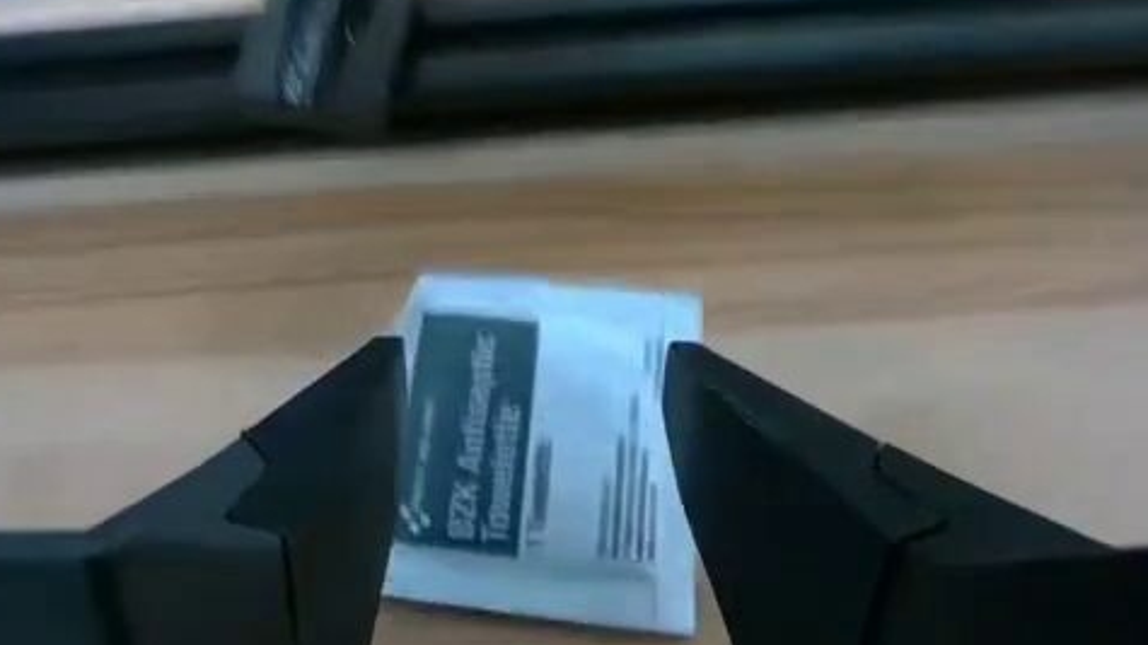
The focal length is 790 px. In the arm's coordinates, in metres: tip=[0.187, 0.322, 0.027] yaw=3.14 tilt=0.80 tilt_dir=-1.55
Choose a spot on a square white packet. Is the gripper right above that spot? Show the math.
Square white packet: pixel (544, 532)
Where the gripper would land: (542, 426)
Error right in the image: about 0.000 m
Error up in the image: about -0.016 m
Image right, in the arm's axes = (cos(yaw), sin(yaw)) = (cos(3.14), sin(3.14)) = (-1.000, 0.002)
Image up, in the arm's axes = (-sin(yaw), cos(yaw)) = (-0.002, -1.000)
Move = error right * image right + error up * image up = 0.000 * (-1.000, 0.002) + (-0.016) * (-0.002, -1.000) = (0.000, 0.016) m
Target = tip + move = (0.187, 0.322) + (0.000, 0.016) = (0.187, 0.338) m
Distance to move = sqrt(0.000^2 + 0.016^2) = 0.016 m
Lined up (within 0.02 m)? 0.016 < 0.02, so yes
